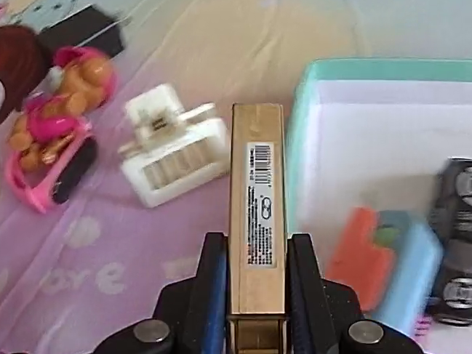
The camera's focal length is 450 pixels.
> Camera's view: is leftward or rightward the way to push the white ribbed clip so it ends up touching the black toy car?
rightward
> Which side edge of the image does the orange-and-blue block at pixel <390, 256> fail to be nearer to than the black toy car, right or left?
right
> If a text caption were centered exactly between the orange-and-blue block at pixel <390, 256> and the white ribbed clip, on which side of the caption would the orange-and-blue block at pixel <390, 256> be: left or right?
right
